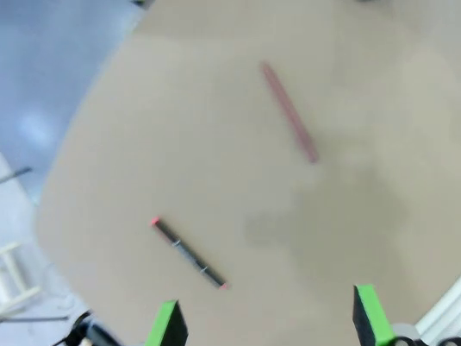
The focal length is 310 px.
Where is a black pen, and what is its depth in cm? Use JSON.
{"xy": [188, 254], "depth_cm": 41.8}
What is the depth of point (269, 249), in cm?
40.1
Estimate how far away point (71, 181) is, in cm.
47.0
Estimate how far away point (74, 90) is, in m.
1.58
